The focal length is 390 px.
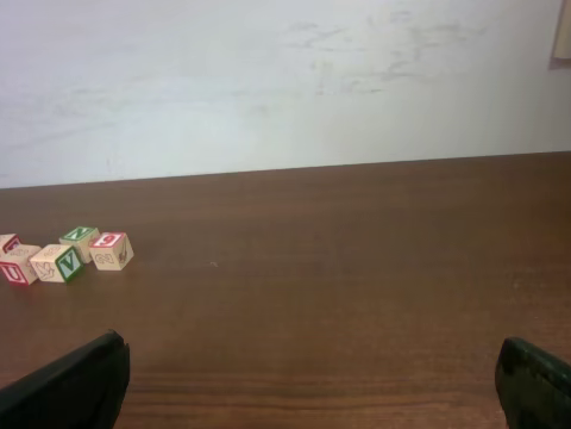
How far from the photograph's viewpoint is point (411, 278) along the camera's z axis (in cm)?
36.9

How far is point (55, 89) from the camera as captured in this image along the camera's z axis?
599 millimetres

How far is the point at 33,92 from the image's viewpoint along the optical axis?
23.72 inches

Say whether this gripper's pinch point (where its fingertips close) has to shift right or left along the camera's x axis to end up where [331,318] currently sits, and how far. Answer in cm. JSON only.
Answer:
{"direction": "right", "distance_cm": 3.5}

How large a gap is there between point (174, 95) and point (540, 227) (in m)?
0.523

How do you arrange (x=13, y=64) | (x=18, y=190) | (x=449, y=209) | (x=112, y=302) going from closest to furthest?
(x=112, y=302) < (x=449, y=209) < (x=13, y=64) < (x=18, y=190)

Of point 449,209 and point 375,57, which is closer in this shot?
point 449,209

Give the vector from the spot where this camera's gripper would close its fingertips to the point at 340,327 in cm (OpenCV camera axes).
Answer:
(4.2, 6.1, 23.2)

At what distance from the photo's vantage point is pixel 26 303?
0.407m

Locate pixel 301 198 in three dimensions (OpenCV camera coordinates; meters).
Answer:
(0.024, -0.023, 0.541)

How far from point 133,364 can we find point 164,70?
417 mm

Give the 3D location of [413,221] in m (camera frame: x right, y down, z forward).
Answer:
(0.156, 0.008, 0.459)

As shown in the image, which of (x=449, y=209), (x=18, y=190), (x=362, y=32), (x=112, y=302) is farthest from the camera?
(x=18, y=190)

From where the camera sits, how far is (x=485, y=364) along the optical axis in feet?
0.907

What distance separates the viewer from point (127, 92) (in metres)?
0.592

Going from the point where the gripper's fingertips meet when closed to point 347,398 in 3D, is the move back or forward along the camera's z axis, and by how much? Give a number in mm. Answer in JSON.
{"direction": "forward", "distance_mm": 173}

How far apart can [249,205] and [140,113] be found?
233 mm

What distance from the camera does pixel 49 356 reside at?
0.337m

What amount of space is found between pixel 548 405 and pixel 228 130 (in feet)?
1.910

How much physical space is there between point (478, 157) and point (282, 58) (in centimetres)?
34.4

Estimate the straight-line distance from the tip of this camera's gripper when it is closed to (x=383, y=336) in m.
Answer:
0.238

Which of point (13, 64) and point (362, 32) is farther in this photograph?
point (13, 64)

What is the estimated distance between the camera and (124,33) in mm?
548

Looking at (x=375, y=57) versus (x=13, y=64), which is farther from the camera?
(x=13, y=64)

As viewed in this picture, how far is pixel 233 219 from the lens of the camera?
0.511m

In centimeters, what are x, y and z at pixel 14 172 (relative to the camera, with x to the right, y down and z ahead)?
(-45.6, -7.2, 67.8)
